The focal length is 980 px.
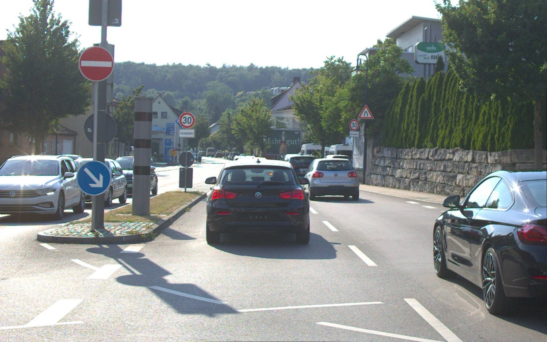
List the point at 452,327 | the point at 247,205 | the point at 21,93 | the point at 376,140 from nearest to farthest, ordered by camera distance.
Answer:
the point at 452,327
the point at 247,205
the point at 376,140
the point at 21,93

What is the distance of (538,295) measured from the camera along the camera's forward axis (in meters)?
8.20

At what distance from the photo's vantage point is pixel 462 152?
38.5m

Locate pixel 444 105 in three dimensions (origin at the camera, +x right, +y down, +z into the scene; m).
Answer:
(7.48, -2.69, 42.18)

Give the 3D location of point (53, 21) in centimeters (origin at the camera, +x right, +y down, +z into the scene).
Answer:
(-1366, -907, 6109)

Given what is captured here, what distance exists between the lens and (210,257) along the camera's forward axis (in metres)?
14.5

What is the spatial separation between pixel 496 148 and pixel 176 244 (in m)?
21.3

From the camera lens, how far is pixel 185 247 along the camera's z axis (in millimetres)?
15906

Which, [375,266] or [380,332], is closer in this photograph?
[380,332]

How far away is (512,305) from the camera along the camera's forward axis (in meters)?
8.83

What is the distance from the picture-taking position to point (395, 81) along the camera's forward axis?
172 feet

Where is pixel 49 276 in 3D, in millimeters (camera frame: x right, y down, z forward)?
(-2738, 1333, 12049)

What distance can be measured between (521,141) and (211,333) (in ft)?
87.4

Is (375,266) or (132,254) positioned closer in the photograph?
(375,266)

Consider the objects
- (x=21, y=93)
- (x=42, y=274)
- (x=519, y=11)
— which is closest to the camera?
(x=42, y=274)

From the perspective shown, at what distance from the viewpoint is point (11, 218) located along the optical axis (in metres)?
22.1

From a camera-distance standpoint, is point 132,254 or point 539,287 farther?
point 132,254

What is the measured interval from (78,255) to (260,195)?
9.99 ft

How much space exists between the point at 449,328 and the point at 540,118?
83.6ft

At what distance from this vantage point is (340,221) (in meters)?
22.6

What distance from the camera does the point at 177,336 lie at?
324 inches

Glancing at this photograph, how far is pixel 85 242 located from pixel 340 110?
41.5m

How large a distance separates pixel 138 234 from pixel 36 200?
5.65m
